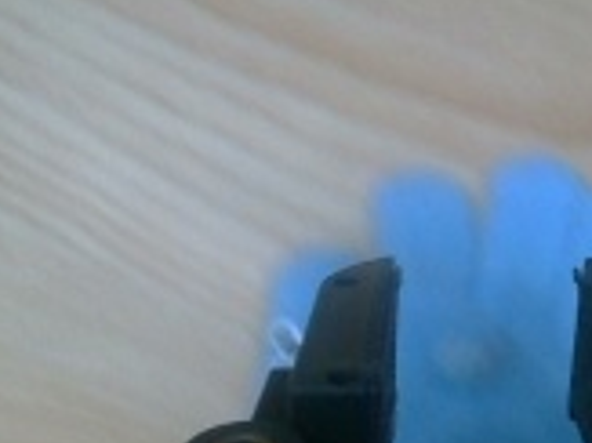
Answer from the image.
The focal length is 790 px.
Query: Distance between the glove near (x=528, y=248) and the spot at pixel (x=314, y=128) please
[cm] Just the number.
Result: 5.5
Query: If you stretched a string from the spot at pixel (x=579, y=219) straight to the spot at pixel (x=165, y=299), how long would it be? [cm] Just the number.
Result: 8.1
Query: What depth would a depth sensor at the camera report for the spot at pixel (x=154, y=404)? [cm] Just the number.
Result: 14.4
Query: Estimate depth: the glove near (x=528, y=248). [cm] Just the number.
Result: 14.5
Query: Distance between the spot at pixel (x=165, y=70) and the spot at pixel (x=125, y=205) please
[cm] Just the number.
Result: 3.7
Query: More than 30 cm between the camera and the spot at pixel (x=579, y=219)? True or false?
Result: False
